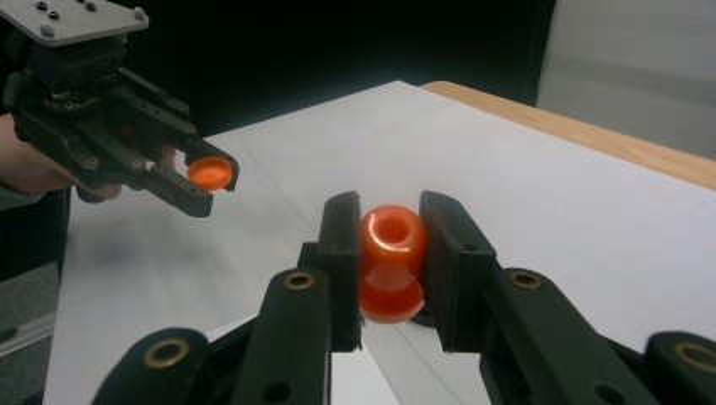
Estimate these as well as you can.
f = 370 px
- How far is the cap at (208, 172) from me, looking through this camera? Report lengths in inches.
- ~9.0 in
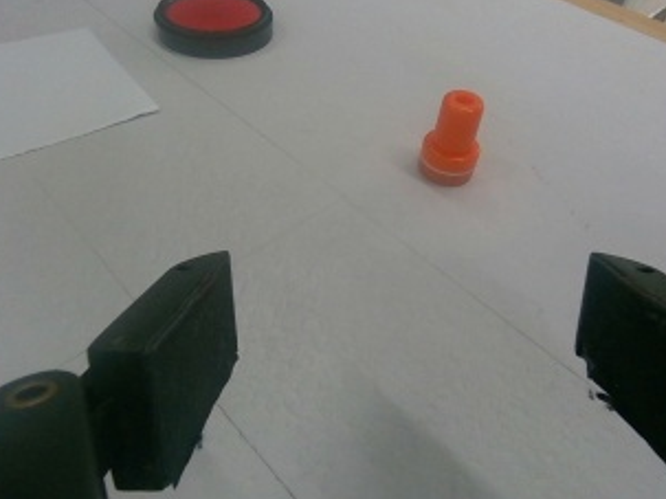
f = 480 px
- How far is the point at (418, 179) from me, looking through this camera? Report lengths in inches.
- ~8.6 in
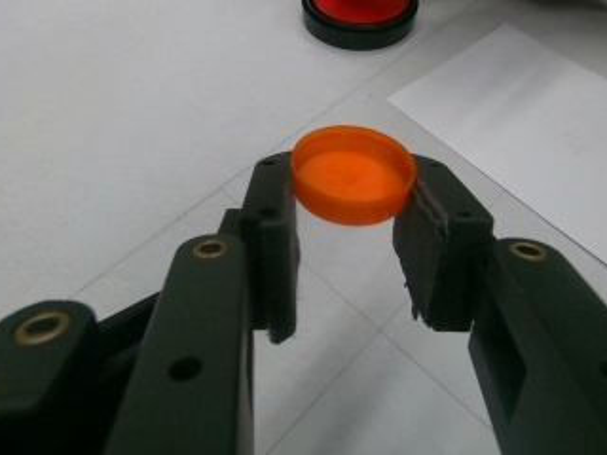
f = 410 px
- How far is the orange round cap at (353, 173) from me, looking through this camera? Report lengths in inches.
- ~4.1 in
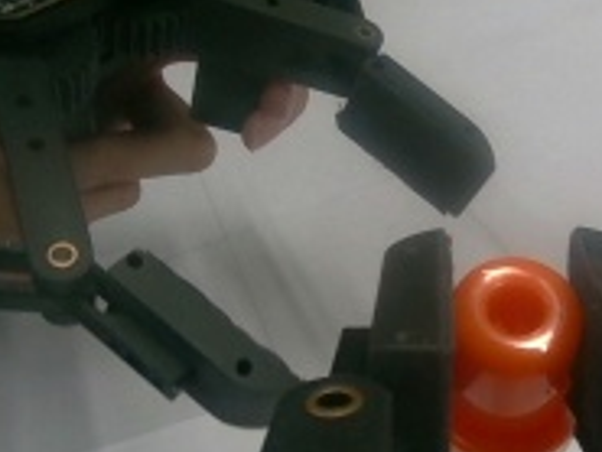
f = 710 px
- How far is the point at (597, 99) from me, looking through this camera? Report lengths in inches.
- ~12.7 in
